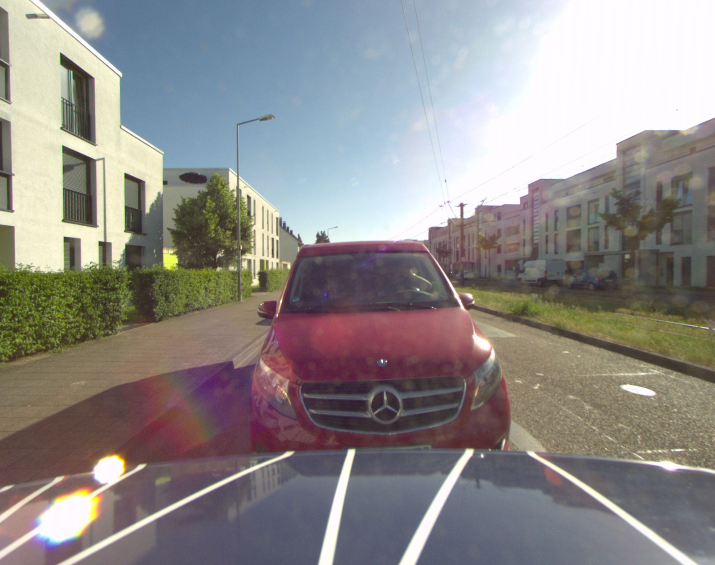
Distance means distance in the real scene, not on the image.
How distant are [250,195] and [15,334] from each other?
27568 millimetres

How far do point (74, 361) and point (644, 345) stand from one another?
990 centimetres

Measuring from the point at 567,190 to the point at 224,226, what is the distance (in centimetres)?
4343

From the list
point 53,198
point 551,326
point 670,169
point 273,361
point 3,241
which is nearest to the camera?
point 273,361

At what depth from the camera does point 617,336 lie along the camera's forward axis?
7.48 meters

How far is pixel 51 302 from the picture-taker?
5953 millimetres

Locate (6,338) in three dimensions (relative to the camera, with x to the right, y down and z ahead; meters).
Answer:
(-5.35, 0.85, 5.25)

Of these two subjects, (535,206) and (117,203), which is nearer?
(117,203)

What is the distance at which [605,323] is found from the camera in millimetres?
9418

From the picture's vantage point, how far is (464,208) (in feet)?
98.3

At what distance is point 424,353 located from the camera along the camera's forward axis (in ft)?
8.22

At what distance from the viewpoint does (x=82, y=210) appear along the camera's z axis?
38.2ft

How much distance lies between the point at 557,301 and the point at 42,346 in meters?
17.9

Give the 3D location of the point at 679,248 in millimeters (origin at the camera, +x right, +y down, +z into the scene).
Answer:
(24540, -2591, 27057)

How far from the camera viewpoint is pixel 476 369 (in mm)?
2381

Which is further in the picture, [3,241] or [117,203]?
[117,203]

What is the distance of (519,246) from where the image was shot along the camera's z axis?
58.1 metres

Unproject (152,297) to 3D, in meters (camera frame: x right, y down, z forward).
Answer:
(-5.55, 0.40, 9.35)

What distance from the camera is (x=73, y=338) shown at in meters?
6.64

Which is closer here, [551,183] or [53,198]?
[53,198]

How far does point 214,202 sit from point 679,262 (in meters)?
33.3

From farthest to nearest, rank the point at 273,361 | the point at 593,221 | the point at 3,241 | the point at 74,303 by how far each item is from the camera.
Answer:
1. the point at 593,221
2. the point at 3,241
3. the point at 74,303
4. the point at 273,361

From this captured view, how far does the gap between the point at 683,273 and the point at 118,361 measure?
35.7m
